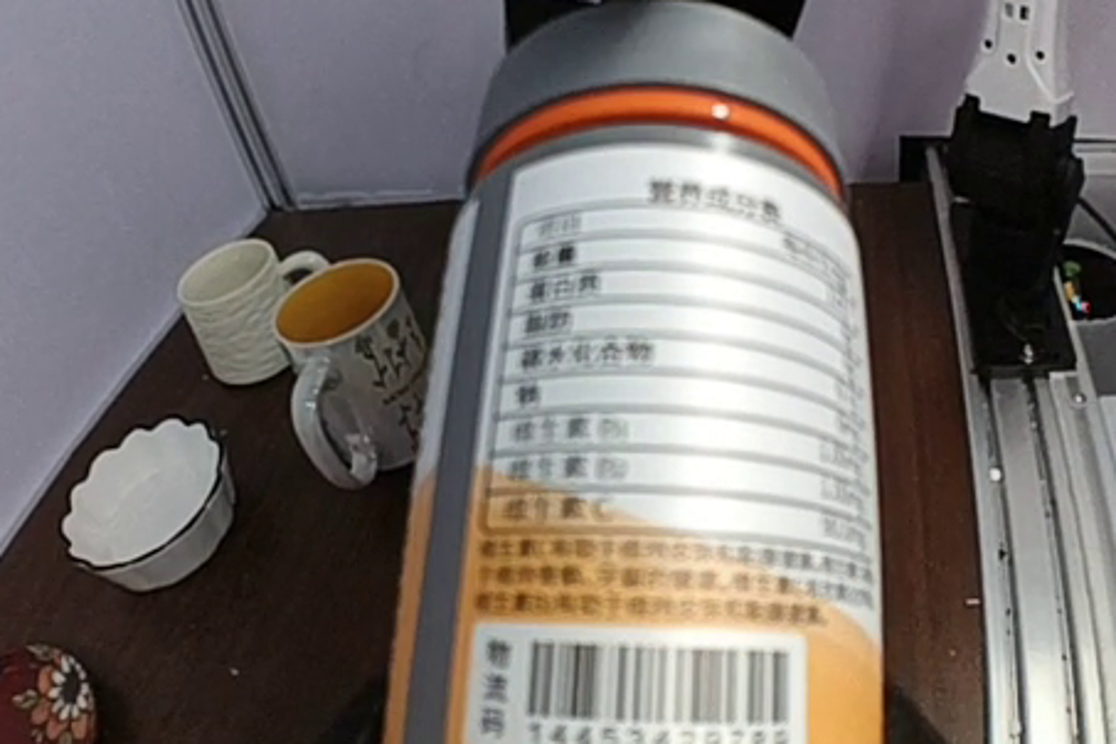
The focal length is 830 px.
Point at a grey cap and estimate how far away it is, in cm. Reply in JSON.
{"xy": [624, 43], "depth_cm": 9.5}
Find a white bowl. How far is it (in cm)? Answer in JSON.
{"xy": [146, 521], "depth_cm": 52.2}
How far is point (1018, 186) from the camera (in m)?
0.471
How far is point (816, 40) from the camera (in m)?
0.707
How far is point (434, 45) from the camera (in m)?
0.796
